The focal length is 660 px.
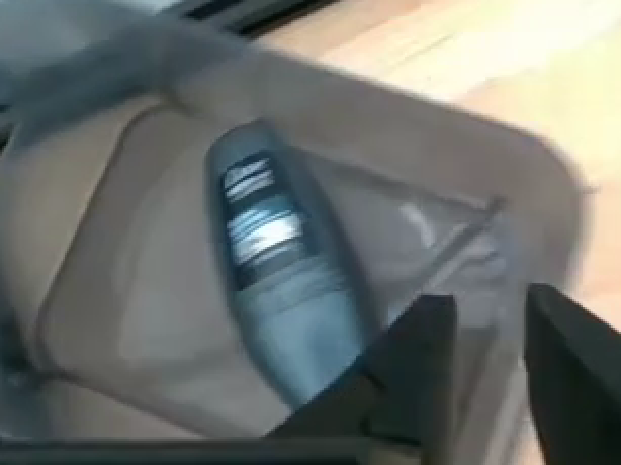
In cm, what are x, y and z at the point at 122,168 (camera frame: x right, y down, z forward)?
(-7.9, -2.8, 29.9)

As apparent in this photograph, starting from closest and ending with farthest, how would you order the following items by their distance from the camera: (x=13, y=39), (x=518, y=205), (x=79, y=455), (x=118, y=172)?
(x=79, y=455) < (x=13, y=39) < (x=518, y=205) < (x=118, y=172)

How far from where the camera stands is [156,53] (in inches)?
9.96

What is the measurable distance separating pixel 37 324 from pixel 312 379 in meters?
0.14

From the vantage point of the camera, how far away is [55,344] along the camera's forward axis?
29.2cm

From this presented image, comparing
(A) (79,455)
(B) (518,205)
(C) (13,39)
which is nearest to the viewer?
(A) (79,455)

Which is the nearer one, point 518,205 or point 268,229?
point 268,229

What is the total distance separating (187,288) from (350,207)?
0.07m

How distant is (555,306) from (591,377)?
22 mm

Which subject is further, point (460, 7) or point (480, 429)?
point (460, 7)

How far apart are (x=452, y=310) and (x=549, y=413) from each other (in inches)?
0.76

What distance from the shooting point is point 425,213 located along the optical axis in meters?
0.26

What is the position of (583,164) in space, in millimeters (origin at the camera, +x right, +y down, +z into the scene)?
(111, -27, 253)

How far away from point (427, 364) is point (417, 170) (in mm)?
196

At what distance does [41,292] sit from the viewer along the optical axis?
0.974 ft

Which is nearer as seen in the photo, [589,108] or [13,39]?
[13,39]

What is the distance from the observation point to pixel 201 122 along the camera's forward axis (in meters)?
0.29

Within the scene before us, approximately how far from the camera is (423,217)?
0.26 meters

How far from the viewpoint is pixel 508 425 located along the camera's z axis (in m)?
0.24

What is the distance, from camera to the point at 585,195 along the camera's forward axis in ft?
0.82

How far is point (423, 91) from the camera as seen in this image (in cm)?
27.2

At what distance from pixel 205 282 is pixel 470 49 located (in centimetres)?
14.8

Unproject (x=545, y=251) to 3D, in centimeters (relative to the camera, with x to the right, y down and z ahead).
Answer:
(9.3, 0.8, 24.9)
